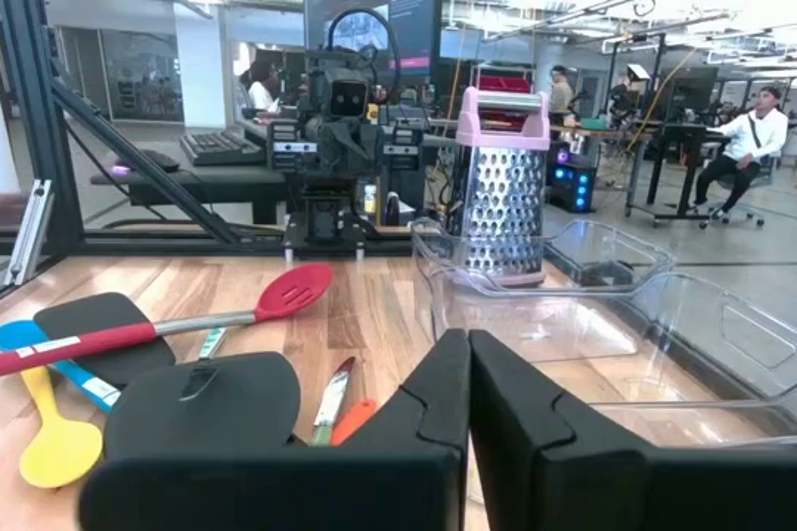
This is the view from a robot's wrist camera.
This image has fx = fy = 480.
[request] Moving the center of a region of interest from the red handle at [53, 351] over to the pale green handle at [325, 429], is the horizontal move to the right or left?
[reply] right
[request] If this image were mirrored left-to-right, would the pale green handle at [325, 429] then be to the right or left of the red handle at [53, 351]?
[reply] left
